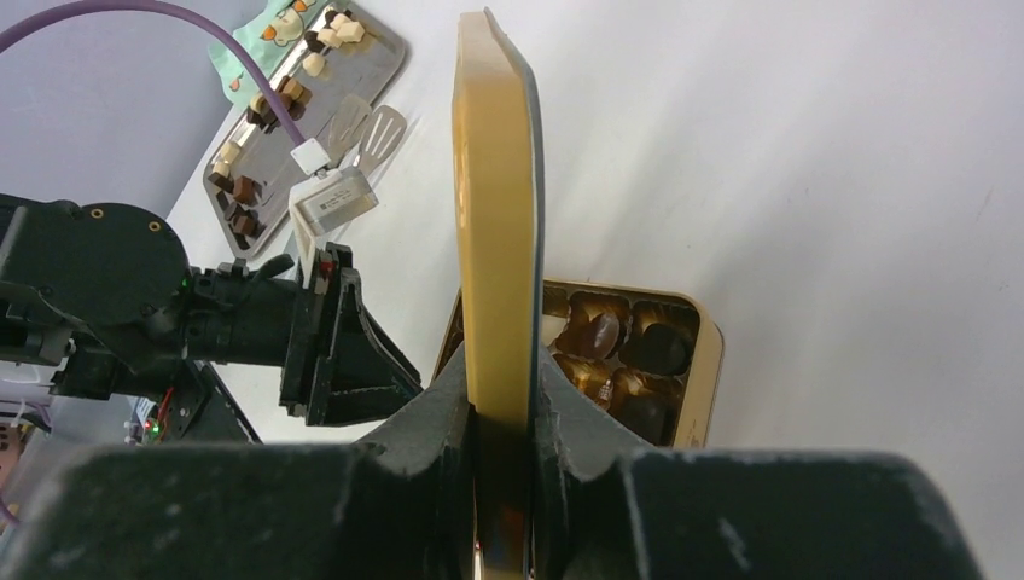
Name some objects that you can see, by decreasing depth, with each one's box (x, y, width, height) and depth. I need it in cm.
green cloth: [209, 0, 139, 106]; 75.2 cm
chocolate candy: [278, 77, 28, 25]; 71.7 cm
chocolate candy: [302, 53, 24, 24]; 71.6 cm
chocolate candy: [232, 175, 24, 30]; 70.3 cm
chocolate candy: [334, 22, 31, 22]; 68.5 cm
chocolate candy: [231, 211, 26, 26]; 67.5 cm
gray metal tray: [203, 2, 203, 257]; 66.3 cm
chocolate candy: [576, 313, 45, 46]; 33.5 cm
chocolate candy: [629, 323, 62, 53]; 30.9 cm

